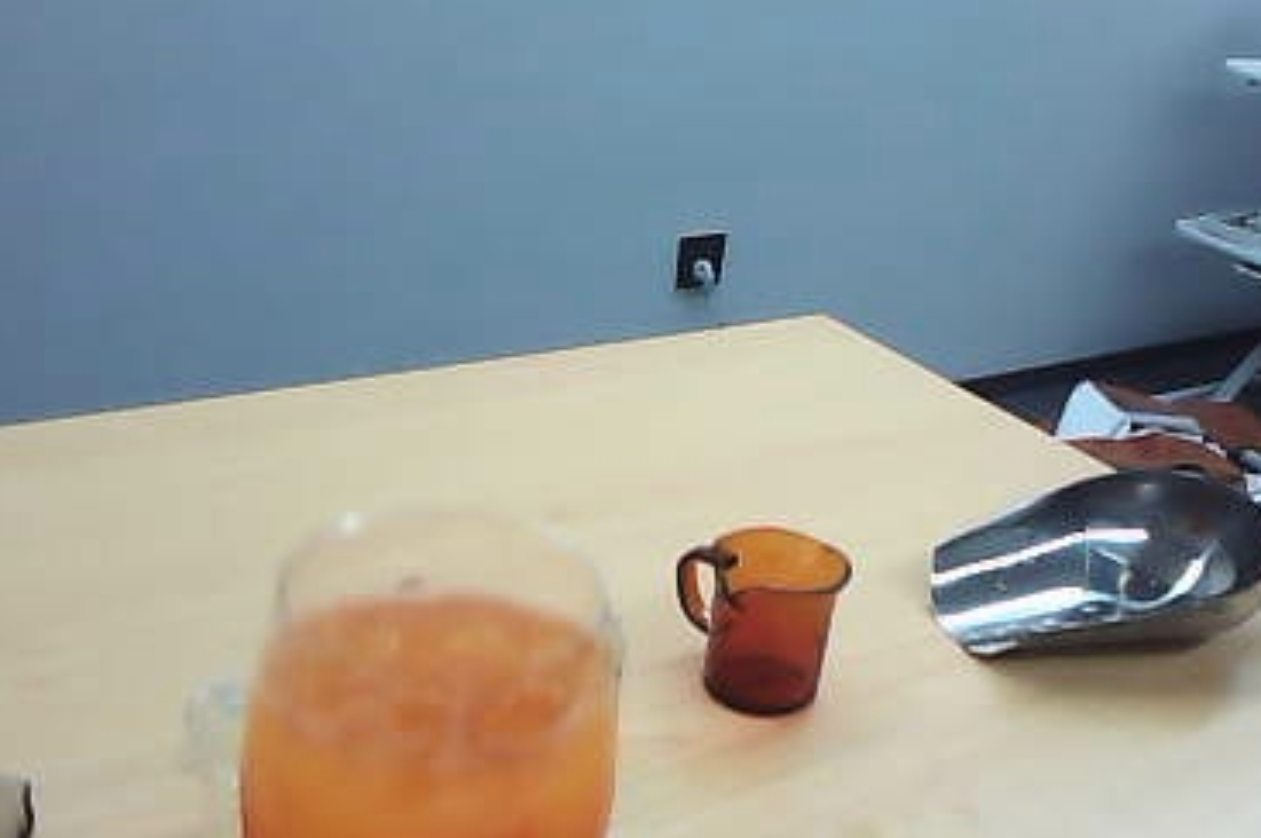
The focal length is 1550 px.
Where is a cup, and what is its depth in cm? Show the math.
Position in the image: (778, 578)
Edge pixels: (725, 702), (775, 530)
Span in the image = √((775 - 725)² + (702 - 530)²) = 179 px
Physical span ≈ 7.5 cm
Distance from the camera = focal length × physical span / span in the image = 1550 × 7.5 / 179 = 64.9 cm
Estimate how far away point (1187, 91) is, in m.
3.053
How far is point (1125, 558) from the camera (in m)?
0.776
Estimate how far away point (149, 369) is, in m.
1.985
